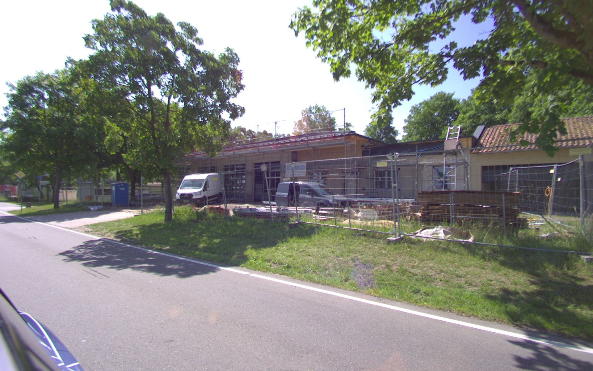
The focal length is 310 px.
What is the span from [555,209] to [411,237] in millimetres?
6848

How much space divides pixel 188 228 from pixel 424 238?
806cm

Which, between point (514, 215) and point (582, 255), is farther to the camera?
point (514, 215)

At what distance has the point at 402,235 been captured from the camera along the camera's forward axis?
23.4ft

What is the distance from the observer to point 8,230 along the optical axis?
12.7 metres

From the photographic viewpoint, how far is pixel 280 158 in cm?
2645

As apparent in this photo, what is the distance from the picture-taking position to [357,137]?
68.3ft

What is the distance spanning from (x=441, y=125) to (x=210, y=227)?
4245 centimetres

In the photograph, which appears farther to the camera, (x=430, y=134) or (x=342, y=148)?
(x=430, y=134)

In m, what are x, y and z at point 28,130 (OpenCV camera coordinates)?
(-17.38, -3.43, 20.32)

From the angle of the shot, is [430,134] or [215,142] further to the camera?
[430,134]

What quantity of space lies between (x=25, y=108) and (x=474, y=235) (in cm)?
2717

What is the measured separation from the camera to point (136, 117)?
36.4 ft

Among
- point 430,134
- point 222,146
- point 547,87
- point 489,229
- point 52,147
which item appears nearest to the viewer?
point 547,87

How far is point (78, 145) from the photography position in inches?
999

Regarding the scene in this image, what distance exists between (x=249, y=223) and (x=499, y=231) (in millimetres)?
7310

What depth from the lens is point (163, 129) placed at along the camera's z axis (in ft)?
43.9

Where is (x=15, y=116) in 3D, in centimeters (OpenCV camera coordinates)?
(-1966, -468, 2189)

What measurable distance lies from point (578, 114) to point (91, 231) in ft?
99.0

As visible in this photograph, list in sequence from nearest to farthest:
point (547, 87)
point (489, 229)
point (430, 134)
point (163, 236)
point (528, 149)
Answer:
point (547, 87), point (489, 229), point (163, 236), point (528, 149), point (430, 134)

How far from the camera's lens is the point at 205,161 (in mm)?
31093

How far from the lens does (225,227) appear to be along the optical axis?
10744 millimetres

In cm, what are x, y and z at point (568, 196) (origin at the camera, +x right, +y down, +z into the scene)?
(1872, 82, 2088)
